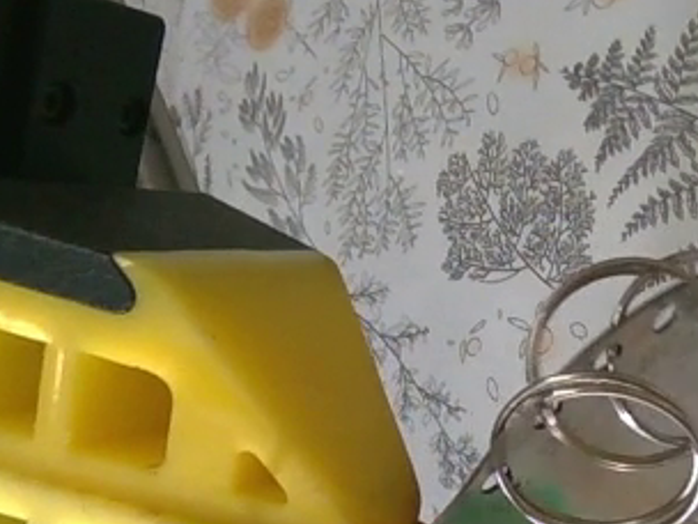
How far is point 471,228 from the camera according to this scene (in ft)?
0.993

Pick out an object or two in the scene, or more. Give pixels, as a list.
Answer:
- keyring (692, 486)

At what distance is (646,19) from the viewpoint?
10.75 inches

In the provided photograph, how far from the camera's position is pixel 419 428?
0.297 meters

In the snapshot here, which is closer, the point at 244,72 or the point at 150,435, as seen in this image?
the point at 150,435

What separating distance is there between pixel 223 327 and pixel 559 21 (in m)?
0.240

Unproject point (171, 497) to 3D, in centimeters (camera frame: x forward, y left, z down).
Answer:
(9.4, 1.8, 2.4)

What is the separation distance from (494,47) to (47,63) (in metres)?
0.206

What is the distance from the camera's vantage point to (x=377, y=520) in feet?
0.312

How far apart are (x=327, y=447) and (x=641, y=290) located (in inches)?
6.91

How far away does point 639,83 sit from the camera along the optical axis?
0.882 feet

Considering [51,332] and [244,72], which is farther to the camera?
[244,72]

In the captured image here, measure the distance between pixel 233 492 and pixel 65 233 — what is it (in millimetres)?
31

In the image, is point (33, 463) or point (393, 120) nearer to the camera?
point (33, 463)

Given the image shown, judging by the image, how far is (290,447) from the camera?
0.299ft

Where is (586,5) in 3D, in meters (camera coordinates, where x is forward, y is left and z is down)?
(0.292, -0.078, -0.084)

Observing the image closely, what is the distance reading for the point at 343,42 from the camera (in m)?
0.379

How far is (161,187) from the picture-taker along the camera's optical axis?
1.473 ft
